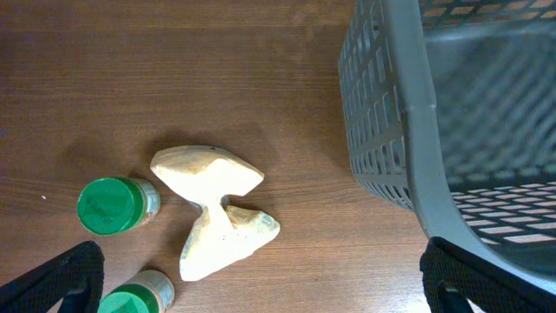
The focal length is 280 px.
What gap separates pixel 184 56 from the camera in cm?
42.4

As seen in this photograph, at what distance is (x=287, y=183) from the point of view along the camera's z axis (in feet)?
1.343

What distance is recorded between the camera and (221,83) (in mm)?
421

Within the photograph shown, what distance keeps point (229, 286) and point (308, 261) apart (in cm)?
11.6

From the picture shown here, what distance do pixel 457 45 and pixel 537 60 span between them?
0.121 m

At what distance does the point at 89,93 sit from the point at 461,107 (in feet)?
1.788

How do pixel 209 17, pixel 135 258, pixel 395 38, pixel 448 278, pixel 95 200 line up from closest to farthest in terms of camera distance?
pixel 448 278 → pixel 395 38 → pixel 95 200 → pixel 135 258 → pixel 209 17

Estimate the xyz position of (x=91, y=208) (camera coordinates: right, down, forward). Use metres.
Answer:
(-0.213, 0.058, 0.318)

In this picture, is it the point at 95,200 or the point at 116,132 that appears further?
the point at 116,132

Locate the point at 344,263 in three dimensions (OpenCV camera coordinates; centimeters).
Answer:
(9.3, 15.0, 40.1)

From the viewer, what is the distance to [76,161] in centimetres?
40.4

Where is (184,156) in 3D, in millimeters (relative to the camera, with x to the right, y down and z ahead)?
(-118, -1, 353)

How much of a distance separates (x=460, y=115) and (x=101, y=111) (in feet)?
1.714

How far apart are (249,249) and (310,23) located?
1.135ft

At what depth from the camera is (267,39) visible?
16.95 inches

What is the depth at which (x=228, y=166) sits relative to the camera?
0.348 meters

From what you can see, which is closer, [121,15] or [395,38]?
[395,38]

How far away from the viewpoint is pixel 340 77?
0.401m

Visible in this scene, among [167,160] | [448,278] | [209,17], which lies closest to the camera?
[448,278]

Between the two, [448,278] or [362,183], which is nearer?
[448,278]

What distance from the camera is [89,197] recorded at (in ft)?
1.044

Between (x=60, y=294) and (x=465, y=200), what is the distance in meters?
0.387

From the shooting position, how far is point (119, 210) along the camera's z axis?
31.9 centimetres
